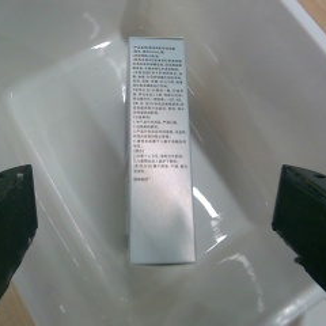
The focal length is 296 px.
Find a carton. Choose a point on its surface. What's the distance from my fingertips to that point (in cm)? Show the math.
Where the fingertips would meet: at (152, 180), depth ≈ 11.2 cm
Carton: at (158, 148), depth ≈ 16.7 cm
Ahead = object depth − fingertip depth = 16.7 − 11.2 = 5.5 cm
Right of the fingertips ≈ 0.8 cm
Down from the fingertips ≈ -1.4 cm
Straight-line distance = √(ahead² + right² + down²) = √(5.5² + 0.8² + (-1.4)²) = 5.7 cm
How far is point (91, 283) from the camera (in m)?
0.236
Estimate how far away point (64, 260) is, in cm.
23.7
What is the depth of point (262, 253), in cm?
24.2
